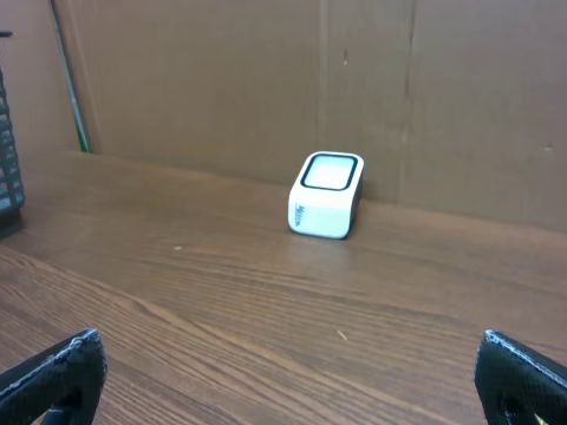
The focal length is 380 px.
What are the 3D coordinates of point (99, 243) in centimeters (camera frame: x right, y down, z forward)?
(-26.3, 4.5, 55.1)

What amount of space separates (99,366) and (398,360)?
0.301 metres

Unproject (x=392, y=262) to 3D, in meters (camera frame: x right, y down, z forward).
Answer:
(0.139, 0.064, 0.485)

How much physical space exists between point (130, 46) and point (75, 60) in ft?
0.686

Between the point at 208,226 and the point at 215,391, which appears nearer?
the point at 215,391

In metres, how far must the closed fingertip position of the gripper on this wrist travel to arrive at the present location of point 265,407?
0.237

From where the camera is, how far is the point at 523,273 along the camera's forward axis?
17.79 inches

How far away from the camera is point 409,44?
549mm

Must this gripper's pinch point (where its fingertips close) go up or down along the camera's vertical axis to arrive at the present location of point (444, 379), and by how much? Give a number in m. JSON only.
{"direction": "down", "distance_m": 0.106}

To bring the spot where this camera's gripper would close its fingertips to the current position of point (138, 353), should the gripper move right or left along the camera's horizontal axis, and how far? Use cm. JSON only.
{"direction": "left", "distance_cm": 13.5}

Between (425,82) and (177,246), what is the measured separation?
43.0 cm

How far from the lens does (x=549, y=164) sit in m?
0.516

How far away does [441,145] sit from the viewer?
579 millimetres

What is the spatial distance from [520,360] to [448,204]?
57.3 centimetres

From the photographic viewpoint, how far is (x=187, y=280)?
46.3 centimetres

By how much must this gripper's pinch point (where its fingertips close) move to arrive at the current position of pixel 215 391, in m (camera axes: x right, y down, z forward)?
(-0.057, 0.113, 0.221)

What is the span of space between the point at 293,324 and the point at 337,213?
18.7 cm

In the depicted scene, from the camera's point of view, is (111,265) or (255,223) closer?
(111,265)

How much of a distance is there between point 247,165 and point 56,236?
0.363 m

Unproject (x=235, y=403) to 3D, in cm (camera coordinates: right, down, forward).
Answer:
(-3.8, 15.1, 30.4)

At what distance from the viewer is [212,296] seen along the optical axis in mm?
432

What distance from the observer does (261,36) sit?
661 mm

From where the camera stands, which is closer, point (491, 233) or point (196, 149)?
point (491, 233)

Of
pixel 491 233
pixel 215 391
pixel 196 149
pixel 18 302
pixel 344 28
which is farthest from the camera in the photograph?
pixel 196 149

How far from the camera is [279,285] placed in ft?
1.468

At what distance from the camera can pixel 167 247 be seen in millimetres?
538

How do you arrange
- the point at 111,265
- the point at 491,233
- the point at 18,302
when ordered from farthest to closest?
the point at 491,233, the point at 111,265, the point at 18,302
